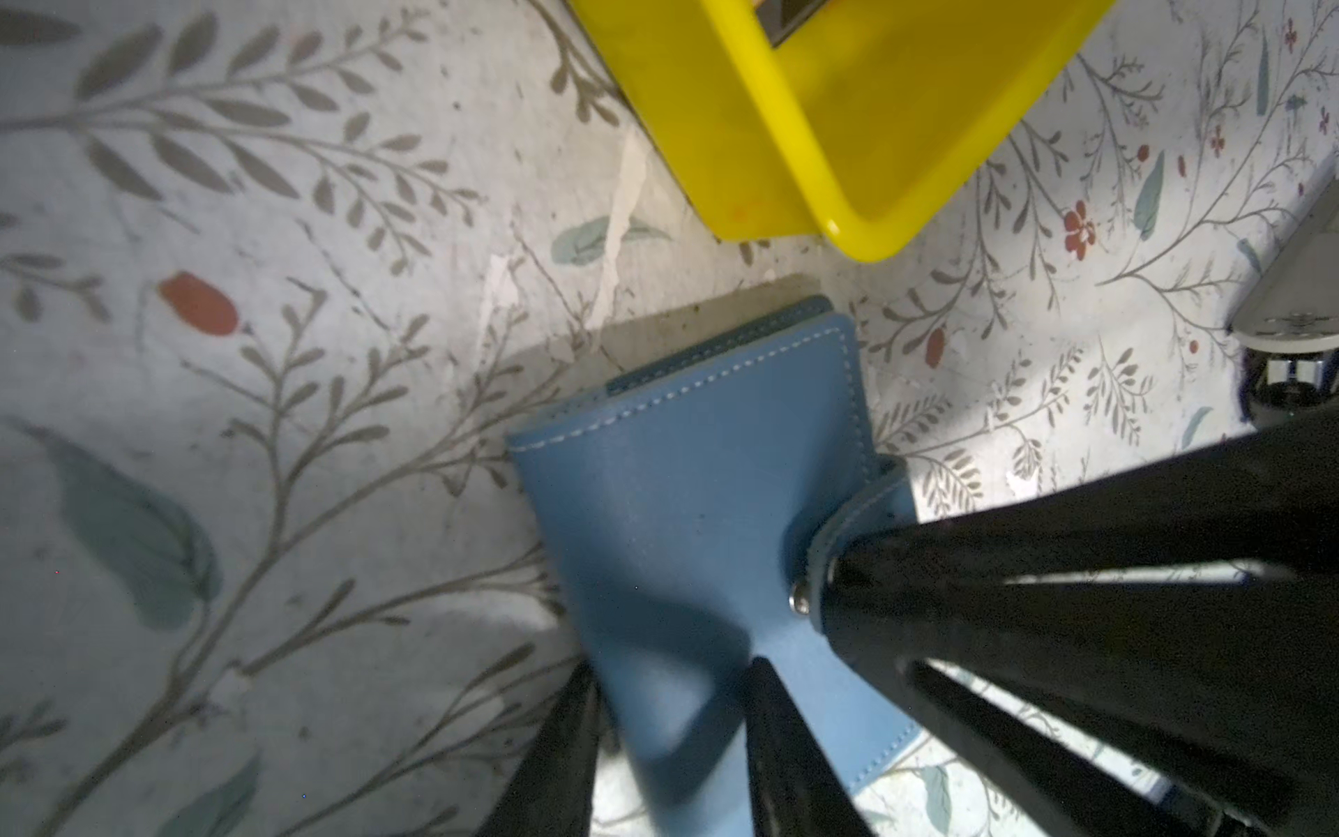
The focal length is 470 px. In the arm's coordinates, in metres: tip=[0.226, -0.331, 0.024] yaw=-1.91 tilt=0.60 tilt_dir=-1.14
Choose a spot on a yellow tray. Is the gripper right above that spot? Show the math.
Yellow tray: pixel (955, 74)
Spot straight below the gripper: (667, 684)
Offset right in the image ≈ 0.047 m
Offset up in the image ≈ 0.110 m
Image right, in the arm's axes = (cos(yaw), sin(yaw)) = (cos(-1.91), sin(-1.91)) = (-0.333, -0.943)
Image up, in the arm's axes = (-sin(yaw), cos(yaw)) = (0.943, -0.333)
Move = offset right · image right + offset up · image up = 0.047 · (-0.333, -0.943) + 0.110 · (0.943, -0.333) = (0.088, -0.081) m
Target = tip + move = (0.226, -0.331) + (0.088, -0.081) = (0.314, -0.412) m
Length of the move = √(0.088² + (-0.081)²) = 0.120 m
Lined up (within 0.02 m)? 0.120 ≥ 0.02, so no
